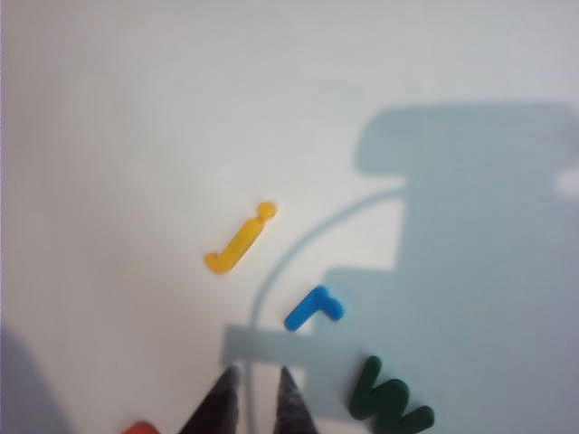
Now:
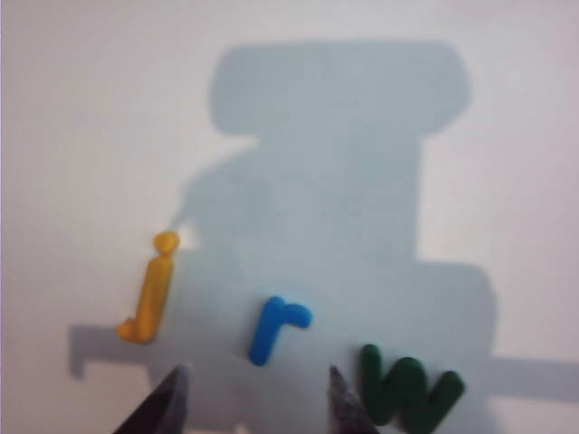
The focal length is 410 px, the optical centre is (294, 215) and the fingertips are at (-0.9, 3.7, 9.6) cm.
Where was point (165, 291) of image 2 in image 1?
[248, 245]
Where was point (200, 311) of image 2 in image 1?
[265, 272]
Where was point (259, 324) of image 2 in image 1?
[301, 302]
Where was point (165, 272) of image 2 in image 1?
[254, 232]
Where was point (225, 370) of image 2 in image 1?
[264, 324]
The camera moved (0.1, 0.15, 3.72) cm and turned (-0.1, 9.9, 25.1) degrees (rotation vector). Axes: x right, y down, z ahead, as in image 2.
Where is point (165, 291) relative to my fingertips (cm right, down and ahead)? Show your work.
Match in image 1: (248, 245)
Lens distortion: small
With the camera's turn undone = (248, 245) rotated by (0.1, -9.9, -25.1) degrees = (194, 278)
Disparity in x = 194 - 165 = 29 px
Pixels from centre = 194 - 294 = -100 px
Depth = (focal length * move right - pixels from centre * move ahead) / disparity = (410 * 0.1 - (-100) * 3.72) / 29 = (41 - (-372)) / 29 = 413 / 29 = 14.2 cm
Right of the camera = (x - centre x) * depth / focal length = (165 - 294) * 14.2 / 410 = -4.5 cm
Down from the camera = (y - centre y) * depth / focal length = (291 - 215) * 14.2 / 410 = 2.6 cm
From the fingertips = (right, down, depth) - fingertips = (-4.5, 2.6, 14.2) - (-0.9, 3.7, 9.6) = (-3.6, -1.1, 4.6) cm
If I closed now, would that point be between the fingertips? no
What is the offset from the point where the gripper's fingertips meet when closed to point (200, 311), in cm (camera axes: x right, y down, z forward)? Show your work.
Match in image 1: (265, 272)
Lens distortion: small
With the camera's turn undone = (265, 272) rotated by (0.1, -9.9, -25.1) degrees = (222, 295)
Disparity in x = 222 - 200 = 22 px
Pixels from centre = 222 - 294 = -72 px
Depth = (focal length * move right - pixels from centre * move ahead) / disparity = (410 * 0.1 - (-72) * 3.72) / 22 = (41 - (-267.84)) / 22 = 308.84 / 22 = 14.0 cm
Right of the camera = (x - centre x) * depth / focal length = (200 - 294) * 14.0 / 410 = -3.2 cm
Down from the camera = (y - centre y) * depth / focal length = (311 - 215) * 14.0 / 410 = 3.3 cm
From the fingertips = (right, down, depth) - fingertips = (-3.2, 3.3, 14.0) - (-0.9, 3.7, 9.6) = (-2.3, -0.4, 4.4) cm
If I closed now, would that point be between the fingertips? no
